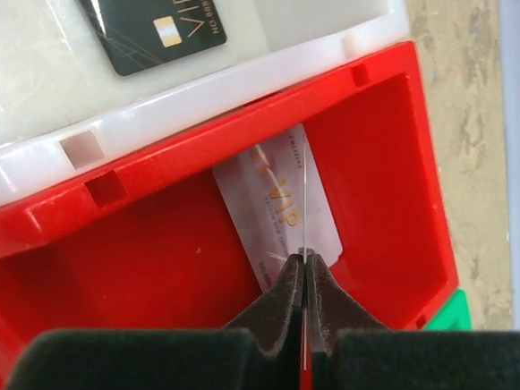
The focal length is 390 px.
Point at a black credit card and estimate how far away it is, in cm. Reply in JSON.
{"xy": [152, 31], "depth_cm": 15.7}
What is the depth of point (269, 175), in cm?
19.7
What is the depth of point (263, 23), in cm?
19.0
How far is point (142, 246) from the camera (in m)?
0.17
